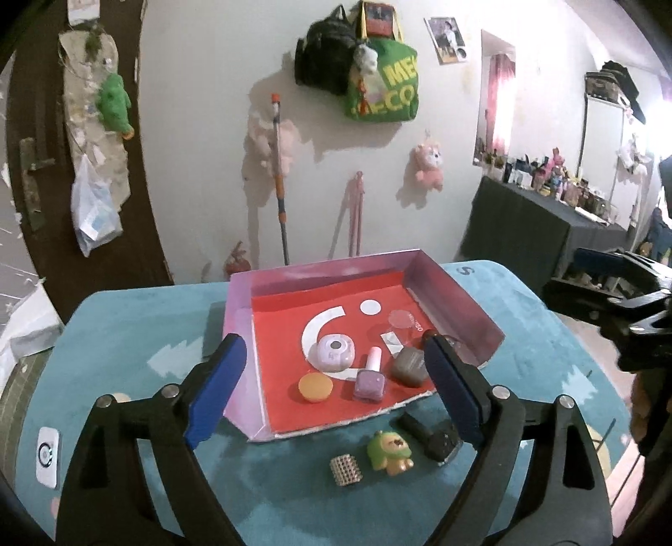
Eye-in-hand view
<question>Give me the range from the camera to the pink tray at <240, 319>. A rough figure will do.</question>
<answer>0.33 metres</answer>
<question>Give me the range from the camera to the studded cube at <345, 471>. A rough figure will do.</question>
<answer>0.18 metres</answer>
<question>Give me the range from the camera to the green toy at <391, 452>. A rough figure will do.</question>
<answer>0.18 metres</answer>
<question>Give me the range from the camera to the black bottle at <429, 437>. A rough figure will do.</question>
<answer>0.21 metres</answer>
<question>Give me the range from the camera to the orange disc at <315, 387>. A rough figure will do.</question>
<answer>0.26 metres</answer>
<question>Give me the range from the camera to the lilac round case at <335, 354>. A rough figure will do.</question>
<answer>0.29 metres</answer>
